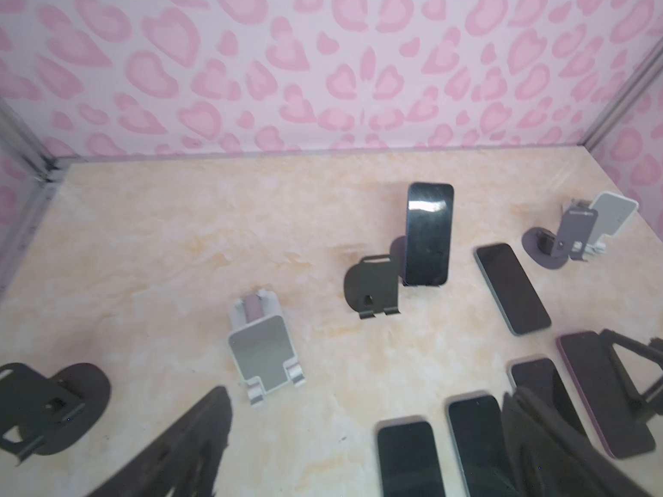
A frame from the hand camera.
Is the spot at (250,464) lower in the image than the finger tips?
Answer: Yep.
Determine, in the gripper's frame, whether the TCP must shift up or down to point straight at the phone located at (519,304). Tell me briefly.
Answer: It's down.
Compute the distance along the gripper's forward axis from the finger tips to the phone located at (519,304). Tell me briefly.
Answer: Something like 0.303 meters.
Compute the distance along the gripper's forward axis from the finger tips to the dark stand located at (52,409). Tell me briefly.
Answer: Something like 0.129 meters.
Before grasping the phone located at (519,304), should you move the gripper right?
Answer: Yep.
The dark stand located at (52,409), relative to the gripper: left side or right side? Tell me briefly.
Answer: I'm going with left.
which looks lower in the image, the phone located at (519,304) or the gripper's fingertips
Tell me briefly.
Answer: In the image, the gripper's fingertips appear lower than the phone located at (519,304).
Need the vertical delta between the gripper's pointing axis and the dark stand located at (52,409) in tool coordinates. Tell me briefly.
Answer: Move 0.186 meters down.
